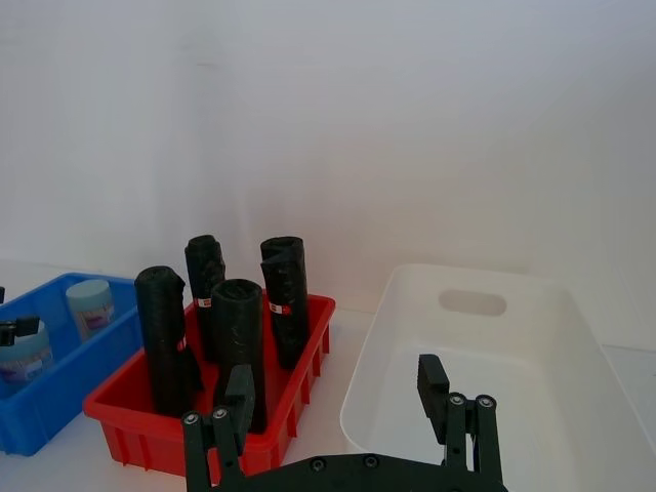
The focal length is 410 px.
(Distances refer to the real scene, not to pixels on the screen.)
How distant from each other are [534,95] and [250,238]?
0.426m

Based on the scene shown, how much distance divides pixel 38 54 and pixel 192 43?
0.871ft

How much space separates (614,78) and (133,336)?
622 mm

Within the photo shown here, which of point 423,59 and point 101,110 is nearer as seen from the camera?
point 423,59

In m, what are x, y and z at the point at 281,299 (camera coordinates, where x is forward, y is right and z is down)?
(0.447, -0.050, 0.059)

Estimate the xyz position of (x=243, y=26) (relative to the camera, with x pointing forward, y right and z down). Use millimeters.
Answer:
(516, -107, -284)

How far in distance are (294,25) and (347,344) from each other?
0.416 m

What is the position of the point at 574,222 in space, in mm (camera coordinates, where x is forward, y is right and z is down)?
(490, 303, -29)

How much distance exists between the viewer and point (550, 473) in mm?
352

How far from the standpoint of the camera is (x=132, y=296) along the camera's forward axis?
56.2cm

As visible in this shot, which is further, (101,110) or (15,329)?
(101,110)

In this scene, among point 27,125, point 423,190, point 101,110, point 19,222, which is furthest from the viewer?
point 19,222

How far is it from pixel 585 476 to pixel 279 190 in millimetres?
468

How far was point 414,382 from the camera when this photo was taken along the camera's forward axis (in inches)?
18.17

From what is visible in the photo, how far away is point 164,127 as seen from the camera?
1.965 ft

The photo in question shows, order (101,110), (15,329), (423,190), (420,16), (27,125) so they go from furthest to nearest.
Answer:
(27,125), (101,110), (423,190), (420,16), (15,329)

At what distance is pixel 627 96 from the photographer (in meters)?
0.429

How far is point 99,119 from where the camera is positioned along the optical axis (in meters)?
0.623

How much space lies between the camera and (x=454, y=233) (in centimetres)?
53.7

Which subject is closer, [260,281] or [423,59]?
[423,59]

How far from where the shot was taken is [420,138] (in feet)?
1.658

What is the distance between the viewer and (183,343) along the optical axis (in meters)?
0.394

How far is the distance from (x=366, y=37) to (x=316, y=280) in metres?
0.342
